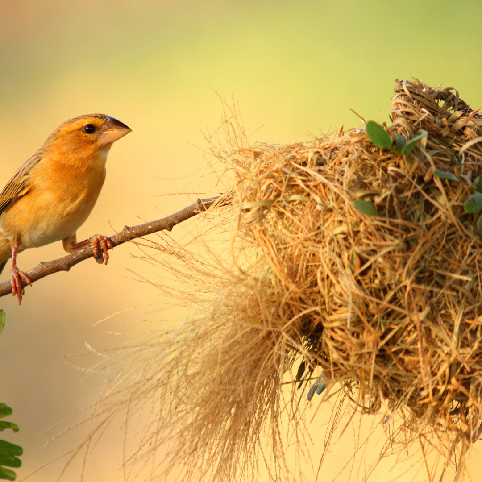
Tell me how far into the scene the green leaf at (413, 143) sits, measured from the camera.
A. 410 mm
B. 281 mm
B
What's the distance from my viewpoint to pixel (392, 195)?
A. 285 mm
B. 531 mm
A
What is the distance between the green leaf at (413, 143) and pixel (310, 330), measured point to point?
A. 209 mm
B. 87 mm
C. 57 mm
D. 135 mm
B
